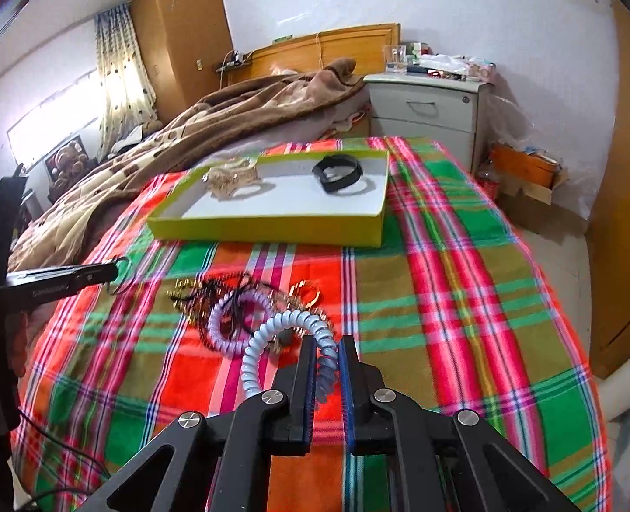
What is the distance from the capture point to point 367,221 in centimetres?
20.9

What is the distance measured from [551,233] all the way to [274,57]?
1883mm

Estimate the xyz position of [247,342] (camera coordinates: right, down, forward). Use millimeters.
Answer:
(-46, 58, 172)

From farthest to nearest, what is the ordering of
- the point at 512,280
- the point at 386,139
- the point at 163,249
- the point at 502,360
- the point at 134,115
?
the point at 134,115, the point at 386,139, the point at 163,249, the point at 512,280, the point at 502,360

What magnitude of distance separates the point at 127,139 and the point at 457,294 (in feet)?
8.912

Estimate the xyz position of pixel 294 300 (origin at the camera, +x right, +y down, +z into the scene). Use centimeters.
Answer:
(-1.5, 3.2, 19.3)

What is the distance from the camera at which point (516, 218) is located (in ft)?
3.091

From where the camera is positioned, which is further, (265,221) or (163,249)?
(163,249)

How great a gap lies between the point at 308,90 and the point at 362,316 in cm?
95.2

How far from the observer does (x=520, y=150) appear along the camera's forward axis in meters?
0.779

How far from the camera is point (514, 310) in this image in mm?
154

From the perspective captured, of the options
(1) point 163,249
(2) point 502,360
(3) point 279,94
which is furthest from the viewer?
(3) point 279,94

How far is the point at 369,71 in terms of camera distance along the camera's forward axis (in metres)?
1.101

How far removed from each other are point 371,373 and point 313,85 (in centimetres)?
102.1

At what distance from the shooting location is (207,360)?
171 millimetres

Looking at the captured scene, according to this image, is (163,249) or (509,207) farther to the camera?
(509,207)

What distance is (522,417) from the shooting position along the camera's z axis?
9.9cm

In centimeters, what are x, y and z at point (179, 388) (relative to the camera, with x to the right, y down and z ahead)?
(-9.6, 9.0, 15.4)

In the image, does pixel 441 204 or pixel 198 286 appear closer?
pixel 198 286

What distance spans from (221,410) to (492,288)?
20.9 centimetres

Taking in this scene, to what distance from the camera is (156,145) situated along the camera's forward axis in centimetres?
102.3

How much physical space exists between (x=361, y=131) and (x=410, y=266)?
87.2cm

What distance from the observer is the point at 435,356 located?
0.479 feet
